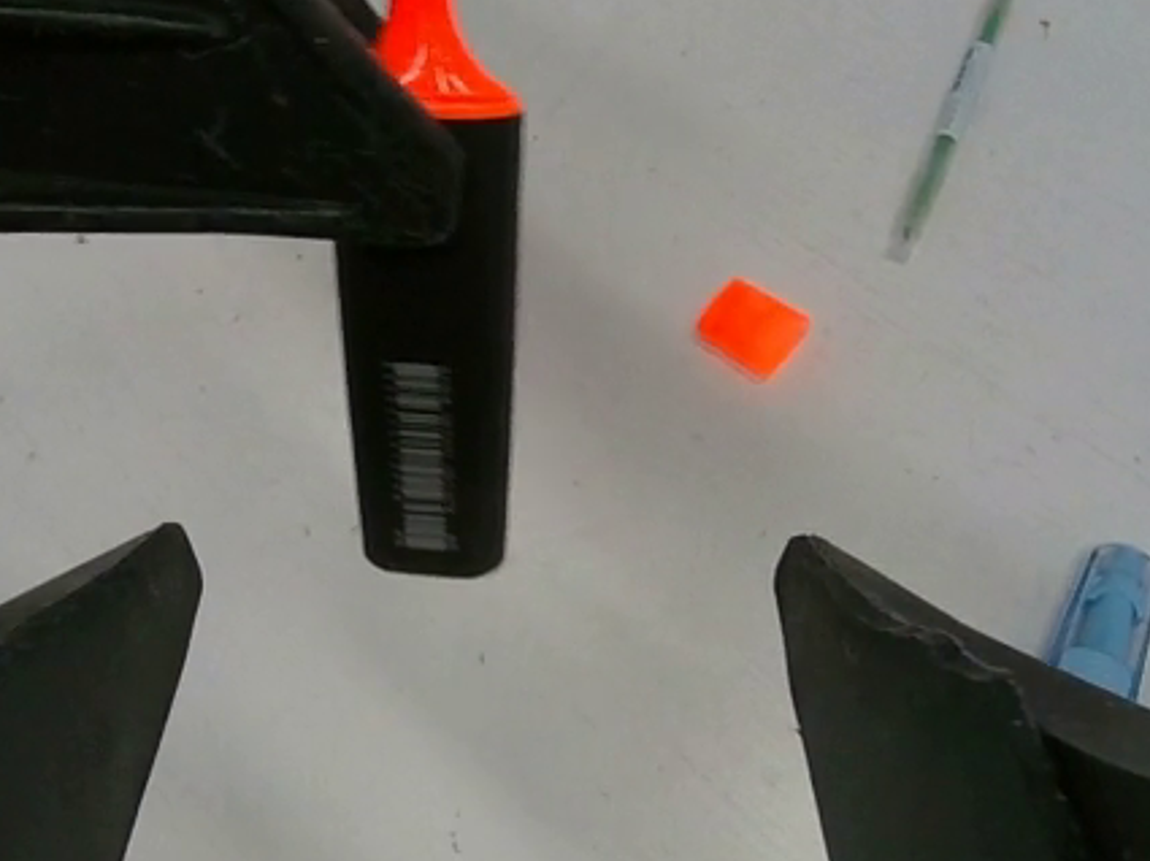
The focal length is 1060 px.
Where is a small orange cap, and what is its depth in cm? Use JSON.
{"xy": [748, 320], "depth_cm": 37.0}
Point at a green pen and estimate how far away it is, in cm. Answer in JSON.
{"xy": [970, 82], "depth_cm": 40.4}
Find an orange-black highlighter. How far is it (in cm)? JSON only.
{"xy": [428, 312], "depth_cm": 15.1}
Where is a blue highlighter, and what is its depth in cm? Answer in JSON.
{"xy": [1102, 637], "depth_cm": 30.1}
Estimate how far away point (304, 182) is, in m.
0.135
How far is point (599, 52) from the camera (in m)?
0.453
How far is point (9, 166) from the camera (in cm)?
13.0
